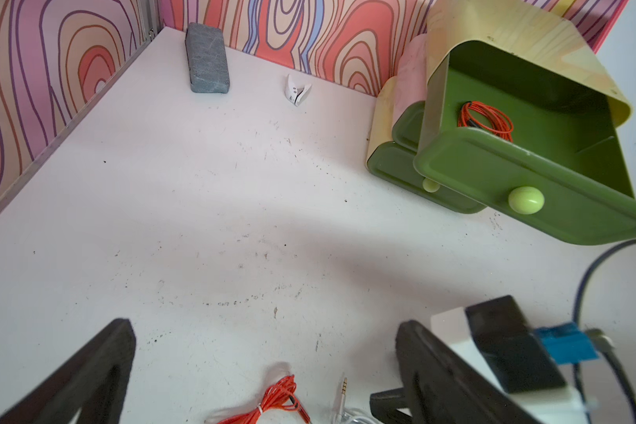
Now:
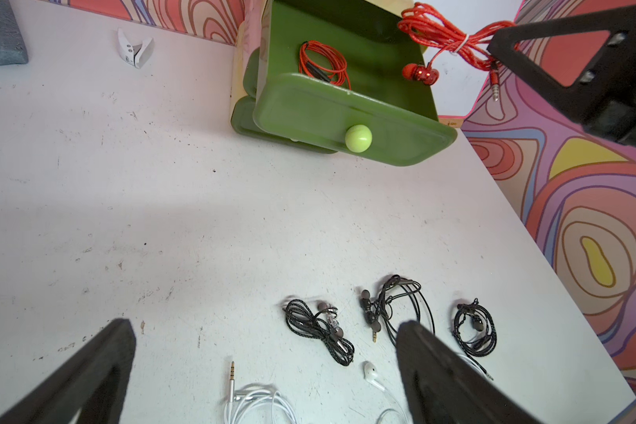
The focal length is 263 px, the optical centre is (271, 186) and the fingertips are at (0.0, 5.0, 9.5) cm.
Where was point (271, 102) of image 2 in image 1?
[441, 150]
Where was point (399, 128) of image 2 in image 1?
[581, 200]
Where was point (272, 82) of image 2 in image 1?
[447, 132]
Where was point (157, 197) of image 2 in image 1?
[298, 210]
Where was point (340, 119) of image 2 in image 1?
[509, 177]
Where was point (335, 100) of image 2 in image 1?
[510, 158]
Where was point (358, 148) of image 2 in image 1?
[525, 209]
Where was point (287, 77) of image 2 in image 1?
[464, 130]
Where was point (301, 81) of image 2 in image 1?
[479, 136]
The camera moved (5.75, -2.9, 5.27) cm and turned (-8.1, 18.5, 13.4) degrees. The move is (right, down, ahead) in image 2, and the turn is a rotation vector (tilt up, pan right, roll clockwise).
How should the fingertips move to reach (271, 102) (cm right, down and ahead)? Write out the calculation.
Match in image 1: (441, 150)
Lens distortion: small
Without the rotation = (441, 150) rotated by (8.1, -18.5, -13.4) degrees = (328, 93)
Shift in x = 328 - 271 = 57 px
Pixels from centre = 328 - 271 = 57 px
Depth = (focal length × move right - pixels from centre × move ahead) / shift = (263 × 5.75 - 57 × 5.27) / 57 = (1512.25 - 300.39) / 57 = 1211.86 / 57 = 21.3 cm
Right of the camera ≈ 0.0 cm
Down from the camera ≈ -6.3 cm
Offset = (right, down, depth) - fingertips = (0.0, -6.3, 21.3) - (0.0, 5.0, 9.5) = (0.0, -11.3, 11.8) cm
Between the fingers? no
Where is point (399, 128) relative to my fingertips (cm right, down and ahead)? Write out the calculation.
Match in image 1: (581, 200)
Lens distortion: small
Without the rotation = (581, 200) rotated by (8.1, -18.5, -13.4) degrees = (427, 117)
Shift in x = 427 - 399 = 28 px
Pixels from centre = 427 - 271 = 156 px
Depth = (focal length × move right - pixels from centre × move ahead) / shift = (263 × 5.75 - 156 × 5.27) / 28 = (1512.25 - 822.12) / 28 = 690.13 / 28 = 24.6 cm
Right of the camera ≈ 12.0 cm
Down from the camera ≈ -5.0 cm
Offset = (right, down, depth) - fingertips = (12.0, -5.0, 24.6) - (0.0, 5.0, 9.5) = (12.0, -10.0, 15.1) cm
Between the fingers? no
